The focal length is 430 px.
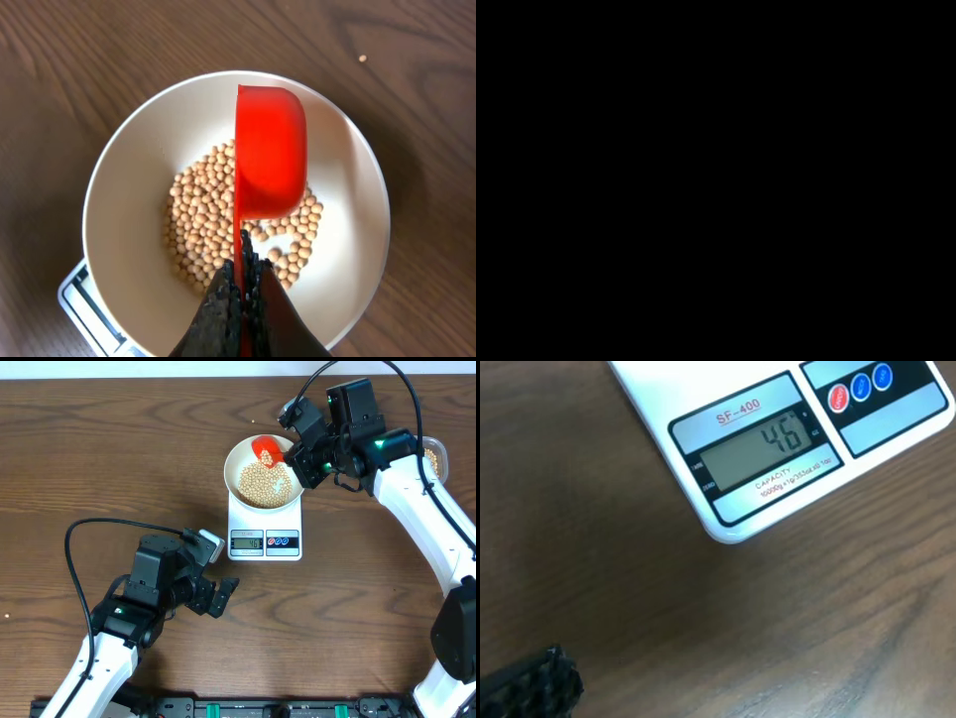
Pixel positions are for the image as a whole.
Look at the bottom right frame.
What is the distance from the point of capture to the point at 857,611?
0.198 meters

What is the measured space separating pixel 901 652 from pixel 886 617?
0.018 m

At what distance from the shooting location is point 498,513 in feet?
0.681

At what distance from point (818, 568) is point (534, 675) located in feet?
0.463

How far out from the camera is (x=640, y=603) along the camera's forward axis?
198 mm

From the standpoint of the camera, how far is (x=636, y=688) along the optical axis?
190 mm

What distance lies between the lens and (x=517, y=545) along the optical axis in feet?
0.670

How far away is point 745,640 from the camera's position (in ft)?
0.639

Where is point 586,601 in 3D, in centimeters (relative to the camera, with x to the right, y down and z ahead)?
(-5.6, 2.7, 19.8)

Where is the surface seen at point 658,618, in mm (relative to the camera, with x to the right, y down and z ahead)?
(-25, 35, 197)

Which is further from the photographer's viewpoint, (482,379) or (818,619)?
(482,379)

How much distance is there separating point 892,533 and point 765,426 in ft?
0.272

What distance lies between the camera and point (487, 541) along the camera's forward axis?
20.4 centimetres

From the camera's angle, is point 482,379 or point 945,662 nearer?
point 945,662

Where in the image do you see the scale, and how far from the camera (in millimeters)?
[664, 368], 204 millimeters

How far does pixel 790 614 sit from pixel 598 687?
0.087 m

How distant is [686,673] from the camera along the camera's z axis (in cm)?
19.1
